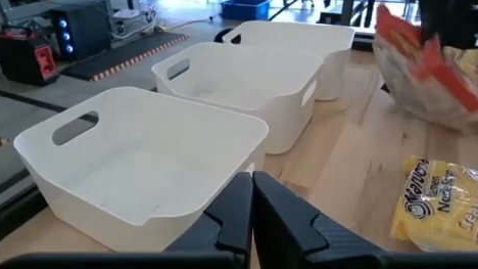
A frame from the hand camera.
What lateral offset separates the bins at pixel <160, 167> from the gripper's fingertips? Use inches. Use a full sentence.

Centering the tool tip on the bins at pixel <160, 167> calls for a sideways translation of 3.0 inches to the left.

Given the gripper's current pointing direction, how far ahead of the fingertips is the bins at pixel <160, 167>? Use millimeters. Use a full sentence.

The fingertips would come level with the bins at pixel <160, 167> after a forward move of 231 millimeters.

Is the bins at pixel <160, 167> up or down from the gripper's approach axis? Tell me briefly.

Shift down.

